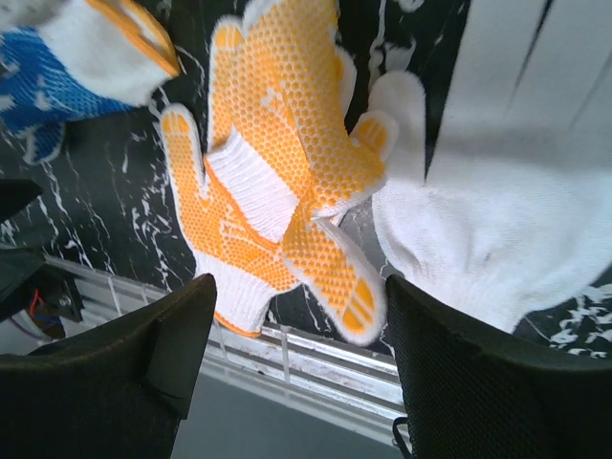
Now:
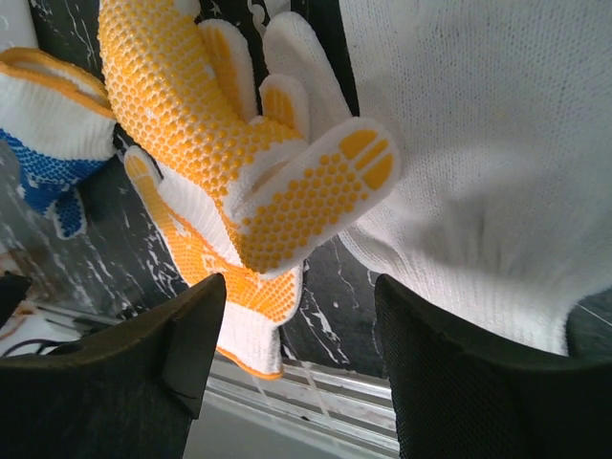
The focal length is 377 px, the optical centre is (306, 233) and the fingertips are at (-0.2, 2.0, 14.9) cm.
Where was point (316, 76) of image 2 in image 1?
[411, 125]
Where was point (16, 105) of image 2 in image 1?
[80, 33]
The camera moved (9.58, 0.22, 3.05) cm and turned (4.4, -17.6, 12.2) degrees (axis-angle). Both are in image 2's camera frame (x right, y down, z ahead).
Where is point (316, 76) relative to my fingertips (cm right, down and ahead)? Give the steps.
In image 1: (411, 125)
Lens distortion: small
Without the rotation = (411, 125) rotated by (-4.4, 17.6, -12.2) degrees = (520, 108)
Disparity in x = 520 - 316 = 204 px
Pixels from centre = 520 - 306 = 214 px
Depth = (focal length * move right - pixels from centre * move ahead) / disparity = (377 * 9.58 - 214 * 3.05) / 204 = (3611.66 - 652.7) / 204 = 2958.96 / 204 = 14.5 cm
Right of the camera = (x - centre x) * depth / focal length = (316 - 306) * 14.5 / 377 = 0.4 cm
Down from the camera = (y - centre y) * depth / focal length = (76 - 233) * 14.5 / 377 = -6.0 cm
From the fingertips = (right, down, depth) - fingertips = (0.4, -6.0, 14.5) - (-0.2, 2.0, 14.9) = (0.6, -8.0, -0.4) cm
Between the fingers? no
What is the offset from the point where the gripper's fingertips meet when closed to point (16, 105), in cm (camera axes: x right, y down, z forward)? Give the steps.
In image 1: (80, 33)
Lens distortion: small
Without the rotation = (80, 33) rotated by (-4.4, 17.6, -12.2) degrees = (193, 124)
Disparity in x = 193 - 16 = 177 px
Pixels from centre = 193 - 306 = -113 px
Depth = (focal length * move right - pixels from centre * move ahead) / disparity = (377 * 9.58 - (-113) * 3.05) / 177 = (3611.66 - (-344.65)) / 177 = 3956.31 / 177 = 22.4 cm
Right of the camera ~ -17.5 cm
Down from the camera ~ -7.7 cm
From the fingertips = (right, down, depth) - fingertips = (-17.5, -7.7, 22.4) - (-0.2, 2.0, 14.9) = (-17.3, -9.7, 7.5) cm
Between the fingers? no
